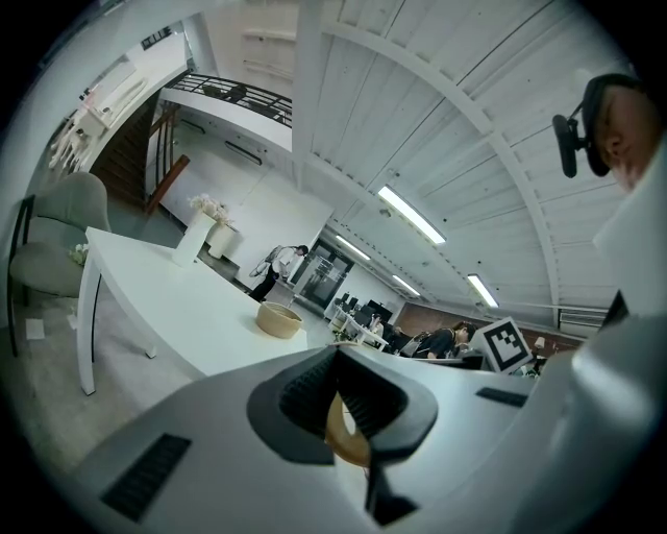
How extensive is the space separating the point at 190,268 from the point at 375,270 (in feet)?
14.87

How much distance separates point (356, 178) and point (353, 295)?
10.227ft

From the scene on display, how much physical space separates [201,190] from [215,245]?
160.4 cm

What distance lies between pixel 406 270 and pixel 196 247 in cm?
500.8

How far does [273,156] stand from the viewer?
3081mm

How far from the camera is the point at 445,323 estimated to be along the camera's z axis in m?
4.29

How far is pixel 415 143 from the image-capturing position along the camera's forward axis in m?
1.39

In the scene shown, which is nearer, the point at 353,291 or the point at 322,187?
the point at 322,187

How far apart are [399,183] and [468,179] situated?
96.3 centimetres

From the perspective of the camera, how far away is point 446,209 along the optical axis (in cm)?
195.1

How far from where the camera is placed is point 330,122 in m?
1.69

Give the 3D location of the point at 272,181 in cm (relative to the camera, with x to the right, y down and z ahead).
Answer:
(-151.0, -207.6, 341.0)

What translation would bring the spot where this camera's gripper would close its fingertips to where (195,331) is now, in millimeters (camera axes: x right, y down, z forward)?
(-335, 97, 173)

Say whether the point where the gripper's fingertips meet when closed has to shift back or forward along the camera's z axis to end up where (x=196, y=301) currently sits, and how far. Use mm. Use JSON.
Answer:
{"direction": "forward", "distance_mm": 278}

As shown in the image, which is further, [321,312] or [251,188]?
[321,312]

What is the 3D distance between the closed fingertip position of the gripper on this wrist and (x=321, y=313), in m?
4.54

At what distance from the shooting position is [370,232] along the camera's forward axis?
12.845ft

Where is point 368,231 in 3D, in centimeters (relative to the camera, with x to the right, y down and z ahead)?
(86.7, -93.5, 394.0)

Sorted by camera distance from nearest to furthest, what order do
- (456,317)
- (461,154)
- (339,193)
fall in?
(461,154)
(339,193)
(456,317)

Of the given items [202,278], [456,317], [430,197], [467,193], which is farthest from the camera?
[456,317]

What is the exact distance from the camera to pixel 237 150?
9.319 ft

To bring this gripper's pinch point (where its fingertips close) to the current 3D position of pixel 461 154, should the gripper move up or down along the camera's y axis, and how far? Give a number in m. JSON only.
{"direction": "up", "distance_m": 1.139}

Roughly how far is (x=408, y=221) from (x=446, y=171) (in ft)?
4.34

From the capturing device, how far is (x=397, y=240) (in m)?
3.51

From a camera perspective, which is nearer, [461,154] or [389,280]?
[461,154]

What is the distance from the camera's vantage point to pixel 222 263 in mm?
2815

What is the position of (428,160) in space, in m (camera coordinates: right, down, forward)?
(1.108, -1.264, 1.480)
